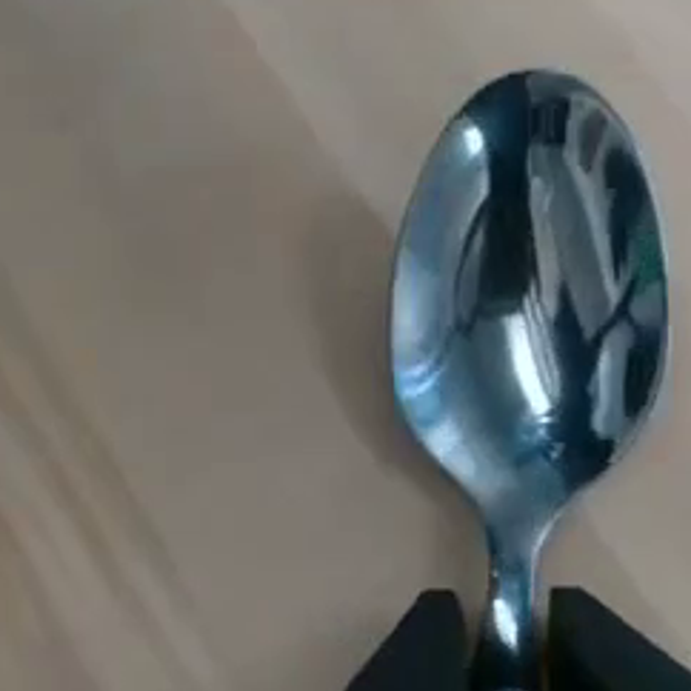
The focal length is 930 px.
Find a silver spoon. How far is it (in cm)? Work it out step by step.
Pixel: (529, 261)
Edge pixels: (412, 426), (638, 426)
Apparent size = 638 − 412 = 226 px
Real size ≈ 2.4 cm
Distance from the camera = focal length × real size / apparent size = 930 × 2.4 / 226 = 9.9 cm
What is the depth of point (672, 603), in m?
0.103
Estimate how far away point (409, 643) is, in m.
0.088
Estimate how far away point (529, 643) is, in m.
0.095
